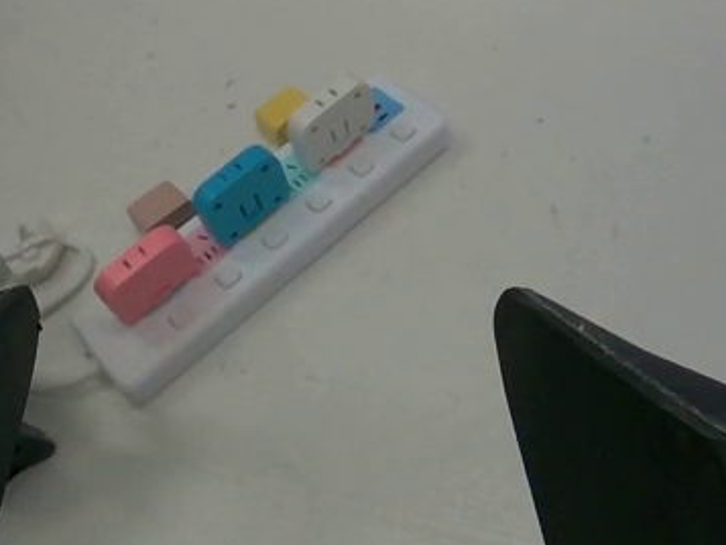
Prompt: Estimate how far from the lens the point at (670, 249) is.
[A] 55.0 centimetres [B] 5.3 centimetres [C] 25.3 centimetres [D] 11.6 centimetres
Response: A

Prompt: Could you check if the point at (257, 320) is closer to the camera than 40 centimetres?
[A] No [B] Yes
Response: A

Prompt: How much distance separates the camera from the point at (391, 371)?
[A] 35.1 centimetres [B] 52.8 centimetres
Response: B

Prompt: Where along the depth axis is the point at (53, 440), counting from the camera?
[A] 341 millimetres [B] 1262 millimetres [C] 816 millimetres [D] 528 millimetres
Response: D

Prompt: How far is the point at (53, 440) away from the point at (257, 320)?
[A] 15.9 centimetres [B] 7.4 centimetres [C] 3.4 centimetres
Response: A

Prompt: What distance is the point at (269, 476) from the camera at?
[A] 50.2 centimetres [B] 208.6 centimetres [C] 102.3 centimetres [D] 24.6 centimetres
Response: A

